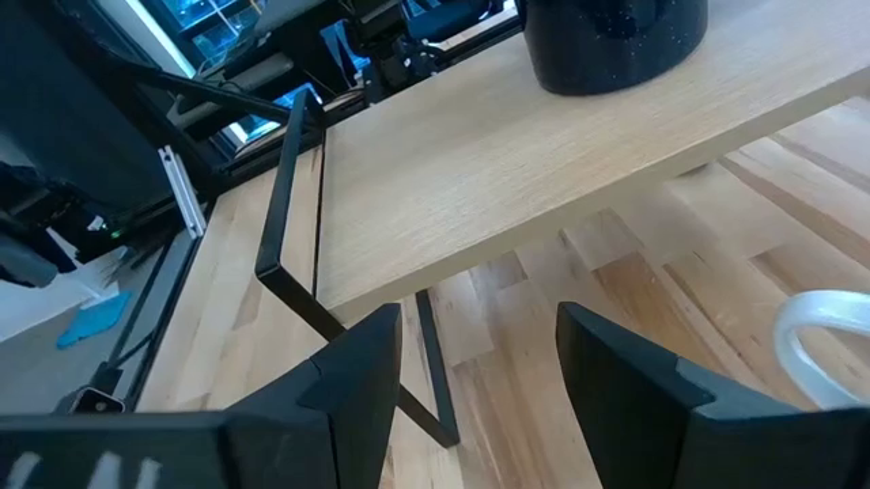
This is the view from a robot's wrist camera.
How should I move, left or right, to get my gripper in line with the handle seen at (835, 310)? right
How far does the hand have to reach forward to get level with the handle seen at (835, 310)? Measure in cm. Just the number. 4.1
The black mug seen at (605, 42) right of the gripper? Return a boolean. True
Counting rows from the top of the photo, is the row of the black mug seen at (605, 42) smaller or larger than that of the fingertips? Smaller
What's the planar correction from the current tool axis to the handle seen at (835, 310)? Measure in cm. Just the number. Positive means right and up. [12.8, -2.0]
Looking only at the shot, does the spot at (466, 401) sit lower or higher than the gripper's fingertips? Lower
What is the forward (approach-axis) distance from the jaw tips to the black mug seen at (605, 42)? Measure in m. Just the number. 0.134
